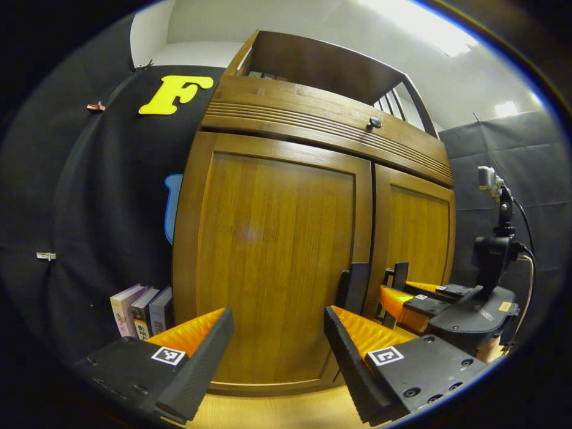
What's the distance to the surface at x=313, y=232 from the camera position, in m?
0.269 metres
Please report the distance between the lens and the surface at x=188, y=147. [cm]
63.5 centimetres
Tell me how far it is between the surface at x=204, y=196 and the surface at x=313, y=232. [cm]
15.6 centimetres
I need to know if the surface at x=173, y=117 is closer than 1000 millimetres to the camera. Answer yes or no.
Yes
